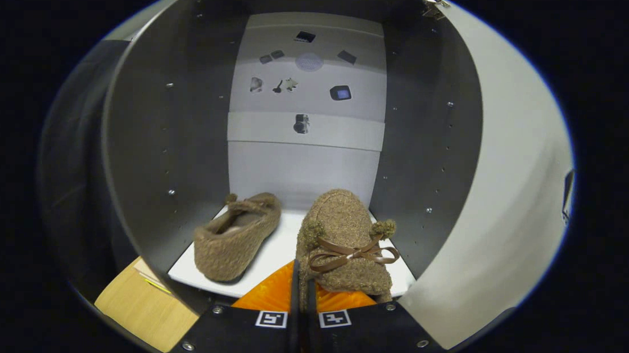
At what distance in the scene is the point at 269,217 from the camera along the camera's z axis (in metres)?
0.27

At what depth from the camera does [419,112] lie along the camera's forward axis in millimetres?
241

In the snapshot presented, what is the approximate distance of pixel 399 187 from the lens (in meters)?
0.30

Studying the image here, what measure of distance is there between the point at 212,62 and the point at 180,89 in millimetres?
113

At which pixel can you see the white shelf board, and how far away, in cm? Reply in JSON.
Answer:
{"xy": [273, 255], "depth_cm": 24.7}

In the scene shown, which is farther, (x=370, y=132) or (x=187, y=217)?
(x=370, y=132)

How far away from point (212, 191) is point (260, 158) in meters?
0.14

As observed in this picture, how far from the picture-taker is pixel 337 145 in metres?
0.40

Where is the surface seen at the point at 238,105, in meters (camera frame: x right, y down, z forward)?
(-0.165, -0.183, 0.359)

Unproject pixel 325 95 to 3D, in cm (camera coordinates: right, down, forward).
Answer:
(2.7, -20.2, 36.9)

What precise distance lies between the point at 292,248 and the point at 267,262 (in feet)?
0.18

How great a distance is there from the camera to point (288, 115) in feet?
1.23

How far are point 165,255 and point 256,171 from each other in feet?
0.92

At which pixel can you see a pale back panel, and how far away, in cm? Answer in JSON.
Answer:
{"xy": [305, 167], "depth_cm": 40.7}

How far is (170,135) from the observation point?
0.18 meters

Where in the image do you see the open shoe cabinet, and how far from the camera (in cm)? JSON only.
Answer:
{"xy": [149, 144], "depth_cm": 14.2}

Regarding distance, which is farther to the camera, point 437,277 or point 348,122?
point 348,122

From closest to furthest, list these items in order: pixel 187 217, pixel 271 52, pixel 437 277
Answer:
1. pixel 437 277
2. pixel 187 217
3. pixel 271 52

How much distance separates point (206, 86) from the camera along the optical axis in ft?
0.80

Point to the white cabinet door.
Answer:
(500, 200)

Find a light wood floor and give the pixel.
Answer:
(143, 307)

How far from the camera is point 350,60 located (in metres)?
0.35
